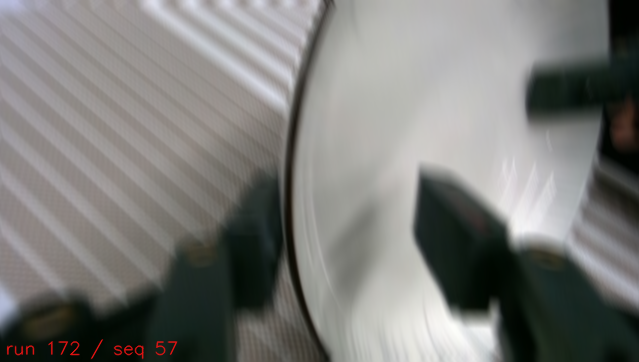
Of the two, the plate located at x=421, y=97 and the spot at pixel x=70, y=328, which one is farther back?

That would be the plate located at x=421, y=97.

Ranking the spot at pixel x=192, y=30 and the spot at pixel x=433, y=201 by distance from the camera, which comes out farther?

The spot at pixel x=192, y=30.

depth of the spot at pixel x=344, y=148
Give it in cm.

The camera is 10.6 cm from the spot at pixel x=344, y=148.

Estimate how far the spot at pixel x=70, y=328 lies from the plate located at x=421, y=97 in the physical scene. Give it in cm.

I'd say 12.1 cm.

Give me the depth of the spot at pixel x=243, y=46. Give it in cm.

The spot at pixel x=243, y=46 sits about 22.6 cm away.

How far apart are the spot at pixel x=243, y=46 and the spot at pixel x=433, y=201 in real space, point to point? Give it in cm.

Estimated: 18.8 cm.

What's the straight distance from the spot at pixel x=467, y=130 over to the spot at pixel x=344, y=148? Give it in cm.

Straight line: 7.4 cm.

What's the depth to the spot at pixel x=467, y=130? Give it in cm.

The spot at pixel x=467, y=130 sits about 14.8 cm away.

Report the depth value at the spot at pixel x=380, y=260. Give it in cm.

About 11.2 cm.

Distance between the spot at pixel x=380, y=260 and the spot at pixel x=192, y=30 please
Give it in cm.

About 20.2 cm apart.

